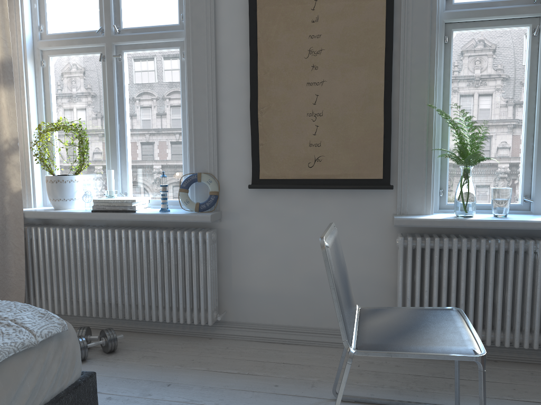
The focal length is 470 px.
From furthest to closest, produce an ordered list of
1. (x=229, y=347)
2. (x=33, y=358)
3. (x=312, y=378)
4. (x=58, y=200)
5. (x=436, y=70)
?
(x=58, y=200)
(x=229, y=347)
(x=436, y=70)
(x=312, y=378)
(x=33, y=358)

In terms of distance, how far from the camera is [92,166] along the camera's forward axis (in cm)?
302

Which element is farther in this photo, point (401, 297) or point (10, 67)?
point (10, 67)

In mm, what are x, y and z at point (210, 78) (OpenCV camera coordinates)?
(-337, -748, 2635)

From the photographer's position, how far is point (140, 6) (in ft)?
9.29

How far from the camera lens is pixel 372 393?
2.11m

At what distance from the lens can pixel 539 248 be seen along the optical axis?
2.25 metres

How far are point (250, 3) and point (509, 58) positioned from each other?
1.38 m

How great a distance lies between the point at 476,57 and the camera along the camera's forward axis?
2.46m

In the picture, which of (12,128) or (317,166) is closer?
(317,166)

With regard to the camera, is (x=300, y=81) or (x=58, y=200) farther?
(x=58, y=200)

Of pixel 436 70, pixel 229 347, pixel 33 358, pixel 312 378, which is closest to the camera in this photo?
pixel 33 358

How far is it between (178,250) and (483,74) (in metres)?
1.90

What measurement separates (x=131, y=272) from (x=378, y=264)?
142cm

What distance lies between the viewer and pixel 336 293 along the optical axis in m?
1.52

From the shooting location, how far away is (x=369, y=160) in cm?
248

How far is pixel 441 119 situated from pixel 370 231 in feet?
2.30

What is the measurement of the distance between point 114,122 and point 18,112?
62cm

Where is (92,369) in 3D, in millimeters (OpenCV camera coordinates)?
(-899, 800, 2363)

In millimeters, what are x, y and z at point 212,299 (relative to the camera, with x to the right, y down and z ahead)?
(-332, 507, 2687)

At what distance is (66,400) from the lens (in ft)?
4.86

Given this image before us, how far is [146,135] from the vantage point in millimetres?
2916

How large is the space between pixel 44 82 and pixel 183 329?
1811 mm
